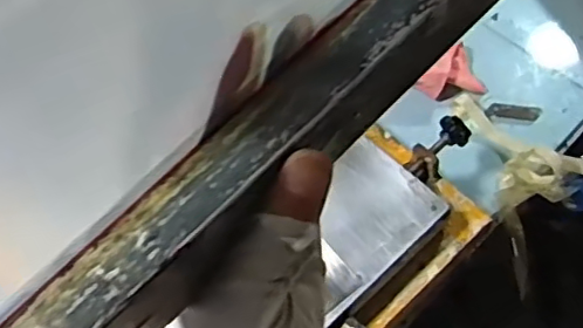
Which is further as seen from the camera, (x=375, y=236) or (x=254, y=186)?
(x=375, y=236)

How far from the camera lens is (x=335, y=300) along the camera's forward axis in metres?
0.62

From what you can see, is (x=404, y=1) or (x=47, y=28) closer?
(x=404, y=1)

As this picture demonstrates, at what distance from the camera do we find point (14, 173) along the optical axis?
81.6 cm

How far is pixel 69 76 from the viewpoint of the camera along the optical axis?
0.84 meters

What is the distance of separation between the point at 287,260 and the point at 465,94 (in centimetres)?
59.4

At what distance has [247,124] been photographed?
0.24 meters

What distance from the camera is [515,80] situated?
825 millimetres

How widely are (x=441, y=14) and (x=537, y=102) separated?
1.973ft

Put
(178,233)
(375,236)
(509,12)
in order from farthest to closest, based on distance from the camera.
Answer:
(509,12)
(375,236)
(178,233)

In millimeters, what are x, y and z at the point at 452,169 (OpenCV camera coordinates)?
(188, 6, 779)

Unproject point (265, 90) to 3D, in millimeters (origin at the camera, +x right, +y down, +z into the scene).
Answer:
(-9, -26, 249)

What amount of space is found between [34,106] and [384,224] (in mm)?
440

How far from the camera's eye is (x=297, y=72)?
0.820 feet

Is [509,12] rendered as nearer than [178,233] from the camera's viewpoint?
No

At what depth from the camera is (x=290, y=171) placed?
0.764 ft

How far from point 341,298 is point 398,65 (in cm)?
39.9

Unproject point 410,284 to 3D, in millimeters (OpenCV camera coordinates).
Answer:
(115, 116, 647)

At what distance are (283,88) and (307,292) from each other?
0.325 ft

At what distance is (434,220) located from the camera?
645 mm

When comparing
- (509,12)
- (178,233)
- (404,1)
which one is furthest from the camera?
(509,12)

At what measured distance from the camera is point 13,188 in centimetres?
81.4

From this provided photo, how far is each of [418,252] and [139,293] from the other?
0.47 m
